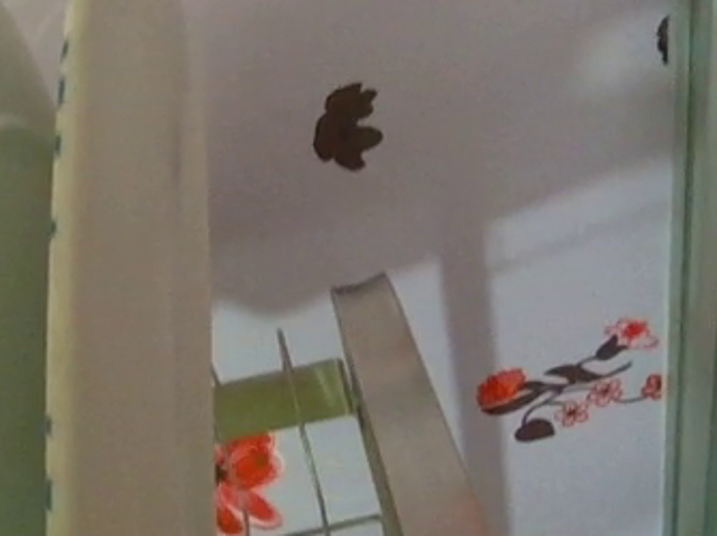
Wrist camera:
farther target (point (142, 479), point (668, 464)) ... point (668, 464)
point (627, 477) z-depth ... 54.4 centimetres
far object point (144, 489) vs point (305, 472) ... point (305, 472)
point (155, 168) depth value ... 10.5 centimetres
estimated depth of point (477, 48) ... 38.7 centimetres
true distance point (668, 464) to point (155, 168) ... 50.1 centimetres
